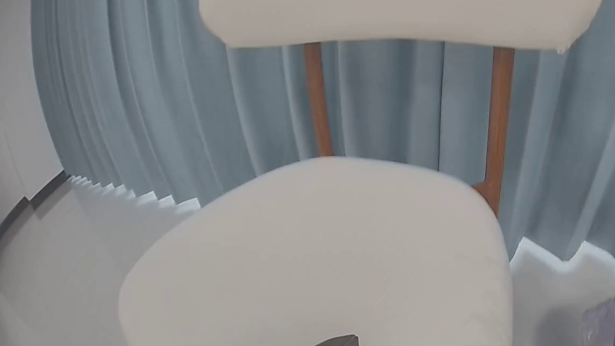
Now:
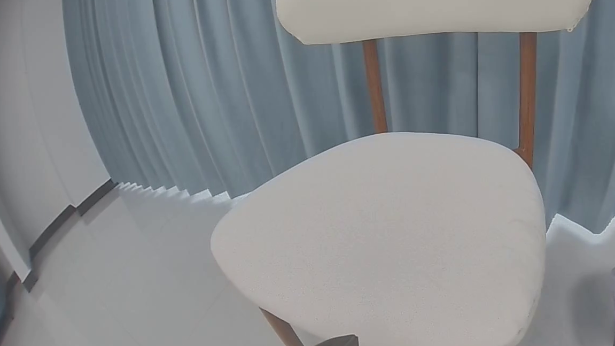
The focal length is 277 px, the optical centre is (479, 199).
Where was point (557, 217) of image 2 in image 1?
[523, 241]
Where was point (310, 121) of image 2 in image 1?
[255, 127]
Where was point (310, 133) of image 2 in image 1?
[255, 141]
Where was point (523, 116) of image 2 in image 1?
[492, 145]
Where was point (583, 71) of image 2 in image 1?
[562, 89]
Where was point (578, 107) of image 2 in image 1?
[553, 127]
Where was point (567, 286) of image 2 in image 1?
[533, 321]
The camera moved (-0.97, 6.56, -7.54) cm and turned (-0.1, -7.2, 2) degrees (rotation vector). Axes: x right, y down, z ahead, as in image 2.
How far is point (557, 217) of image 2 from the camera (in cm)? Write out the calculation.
Same point in image 1: (523, 241)
Lens distortion: small
With the camera's turn undone = (523, 241) rotated by (0.1, 7.2, -2) degrees = (561, 239)
Parallax in y = 239 - 217 = 22 px
Pixels from centre = 239 - 199 = 40 px
Depth = (focal length · move down - pixels from centre · move ahead) / parallax = (277 · 6.56 - 40 · (-7.54)) / 22 = (1817.12 - (-301.6)) / 22 = 2118.72 / 22 = 96.3 cm
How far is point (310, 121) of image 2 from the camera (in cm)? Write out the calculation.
Same point in image 1: (255, 127)
Lens distortion: too large to triangulate
Depth ≈ 78.3 cm
